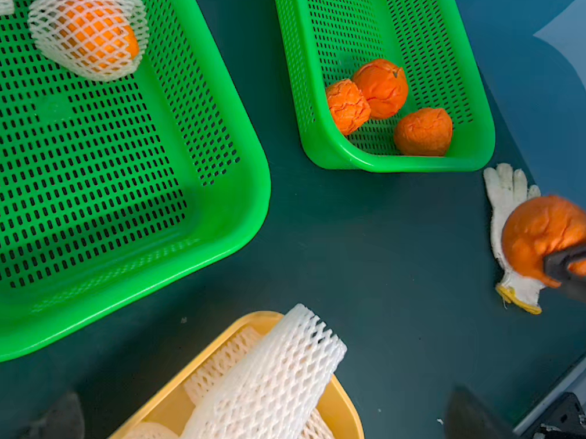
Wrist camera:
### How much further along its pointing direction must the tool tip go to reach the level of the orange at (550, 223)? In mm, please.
185 mm

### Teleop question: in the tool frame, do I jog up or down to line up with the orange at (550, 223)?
Down

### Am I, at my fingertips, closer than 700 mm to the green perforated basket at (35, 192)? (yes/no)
Yes

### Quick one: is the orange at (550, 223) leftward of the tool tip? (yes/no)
No

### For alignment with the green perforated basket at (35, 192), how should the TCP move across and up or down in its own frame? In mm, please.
194 mm to the left, then 78 mm down

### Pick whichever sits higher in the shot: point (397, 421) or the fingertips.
The fingertips

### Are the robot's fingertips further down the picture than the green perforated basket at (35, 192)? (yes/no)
Yes

